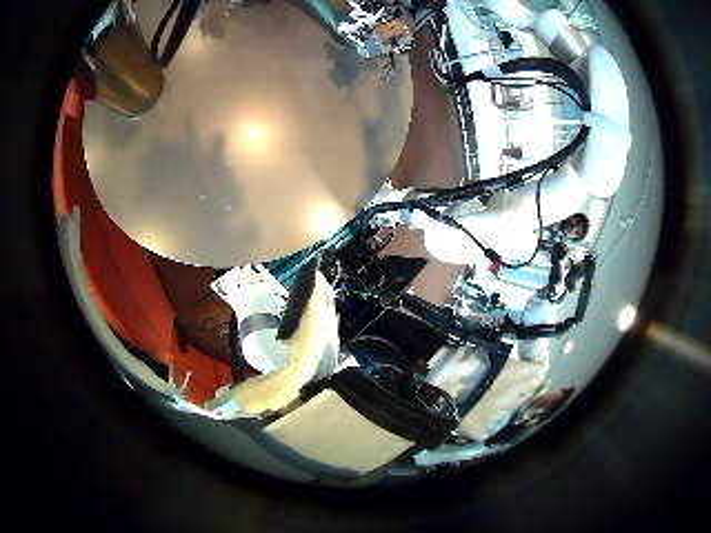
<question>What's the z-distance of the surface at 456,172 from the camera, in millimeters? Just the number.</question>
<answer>2807</answer>
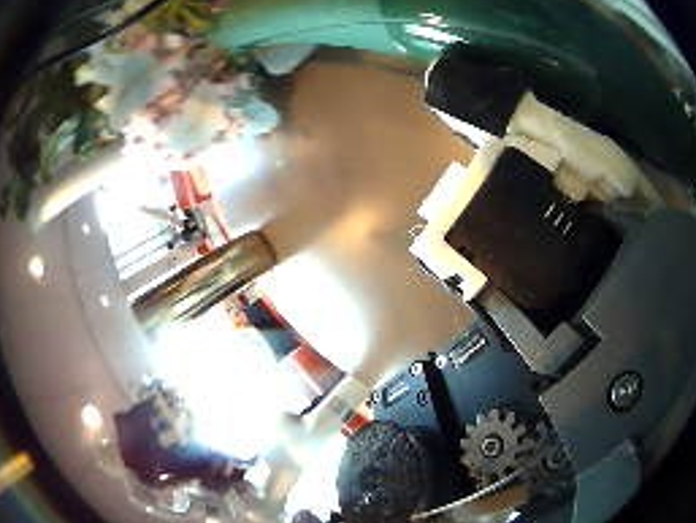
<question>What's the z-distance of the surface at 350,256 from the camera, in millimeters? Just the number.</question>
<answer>239</answer>
